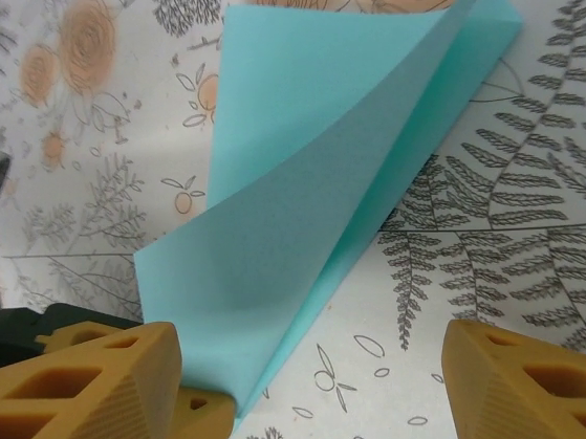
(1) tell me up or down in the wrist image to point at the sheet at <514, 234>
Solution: up
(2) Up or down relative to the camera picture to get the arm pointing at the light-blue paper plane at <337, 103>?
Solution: up
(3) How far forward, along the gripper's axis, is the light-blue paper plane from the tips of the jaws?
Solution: 1.9 inches
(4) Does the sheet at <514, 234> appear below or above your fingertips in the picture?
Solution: above
